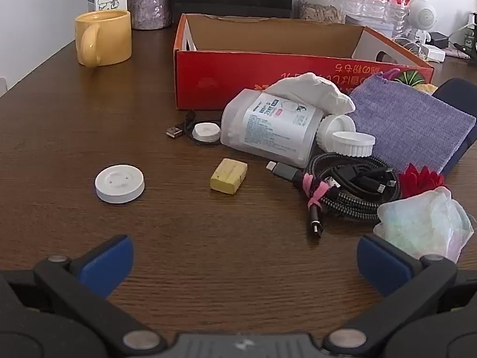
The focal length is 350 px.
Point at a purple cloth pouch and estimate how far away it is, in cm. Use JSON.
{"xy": [413, 123], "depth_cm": 30.9}
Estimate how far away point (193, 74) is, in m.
0.375
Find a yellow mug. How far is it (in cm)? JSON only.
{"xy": [104, 37], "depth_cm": 49.7}
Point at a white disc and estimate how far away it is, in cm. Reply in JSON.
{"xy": [119, 184], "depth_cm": 26.6}
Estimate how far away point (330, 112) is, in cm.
33.1
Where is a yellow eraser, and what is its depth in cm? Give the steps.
Position in the image: (228, 175)
Opposite edges: (214, 171), (243, 181)
Span in the image = √((243 − 214)² + (181 − 171)²) = 31 px
Physical span ≈ 2.5 cm
Distance from the camera = focal length × physical span ÷ span in the image = 350 × 2.5 ÷ 31 = 28.2 cm
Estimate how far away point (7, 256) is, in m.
0.200
